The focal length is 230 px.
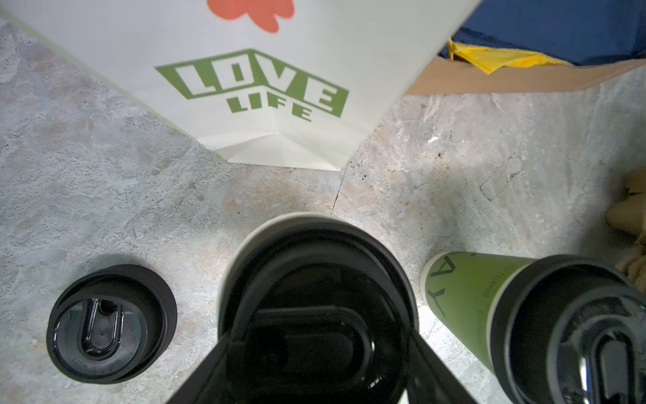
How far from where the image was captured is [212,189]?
21.3 centimetres

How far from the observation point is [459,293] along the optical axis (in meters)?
0.162

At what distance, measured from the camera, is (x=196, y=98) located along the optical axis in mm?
103

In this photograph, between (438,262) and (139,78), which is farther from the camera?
(438,262)

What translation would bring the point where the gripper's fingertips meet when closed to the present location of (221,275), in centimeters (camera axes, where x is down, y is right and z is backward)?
(0.8, -8.9, -11.8)

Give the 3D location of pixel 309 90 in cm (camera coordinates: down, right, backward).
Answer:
(-4.4, -0.3, -9.1)

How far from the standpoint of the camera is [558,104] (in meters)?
0.240

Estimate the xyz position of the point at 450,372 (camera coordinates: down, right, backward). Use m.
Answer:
(0.045, 0.038, -0.066)

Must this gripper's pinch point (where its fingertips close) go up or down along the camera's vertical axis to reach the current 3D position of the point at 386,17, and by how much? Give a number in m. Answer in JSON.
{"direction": "up", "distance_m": 0.090}

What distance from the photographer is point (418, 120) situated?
22.9cm

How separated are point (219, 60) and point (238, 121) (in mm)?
51

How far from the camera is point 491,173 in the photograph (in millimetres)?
234

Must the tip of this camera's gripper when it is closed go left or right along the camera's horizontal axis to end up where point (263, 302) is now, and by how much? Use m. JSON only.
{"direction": "left", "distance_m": 0.019}

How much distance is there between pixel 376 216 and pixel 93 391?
0.984 feet

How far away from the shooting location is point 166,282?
20.8 cm

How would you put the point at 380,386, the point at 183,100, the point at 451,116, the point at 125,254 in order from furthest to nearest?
the point at 451,116 > the point at 125,254 > the point at 183,100 > the point at 380,386

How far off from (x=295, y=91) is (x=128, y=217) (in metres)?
0.204

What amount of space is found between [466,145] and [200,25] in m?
0.250

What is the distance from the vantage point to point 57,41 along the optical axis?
0.208 feet

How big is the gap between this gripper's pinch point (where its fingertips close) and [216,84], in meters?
0.108

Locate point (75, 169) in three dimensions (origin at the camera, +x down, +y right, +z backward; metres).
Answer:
(-0.032, -0.218, -0.204)

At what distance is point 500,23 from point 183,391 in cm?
28.4

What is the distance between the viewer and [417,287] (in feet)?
0.744

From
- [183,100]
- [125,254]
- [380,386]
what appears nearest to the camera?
[380,386]

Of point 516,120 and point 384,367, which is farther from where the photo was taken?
point 516,120

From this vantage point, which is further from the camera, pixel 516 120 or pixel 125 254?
pixel 516 120

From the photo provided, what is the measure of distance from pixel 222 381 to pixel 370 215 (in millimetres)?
181
